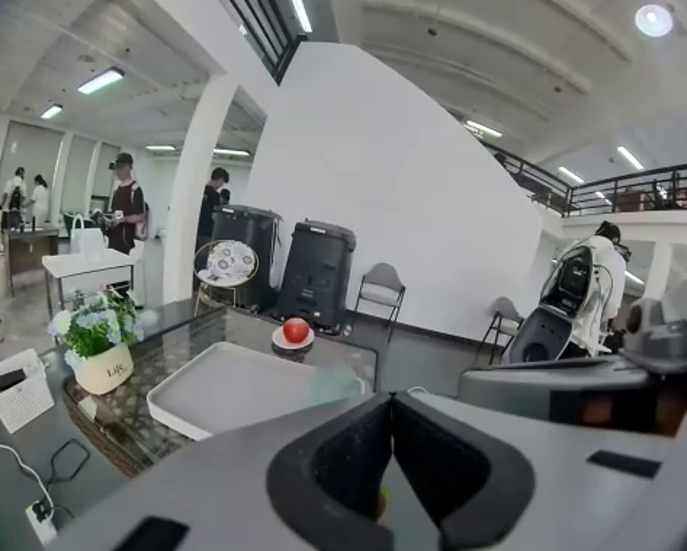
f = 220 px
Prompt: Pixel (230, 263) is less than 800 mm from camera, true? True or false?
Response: False.

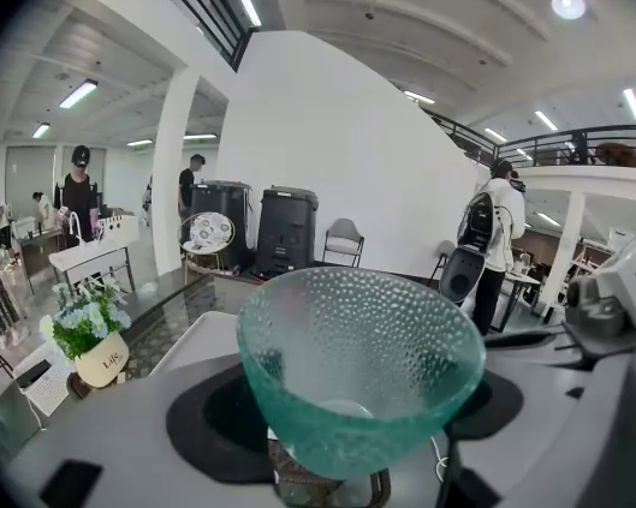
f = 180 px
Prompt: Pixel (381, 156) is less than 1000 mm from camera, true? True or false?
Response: False.

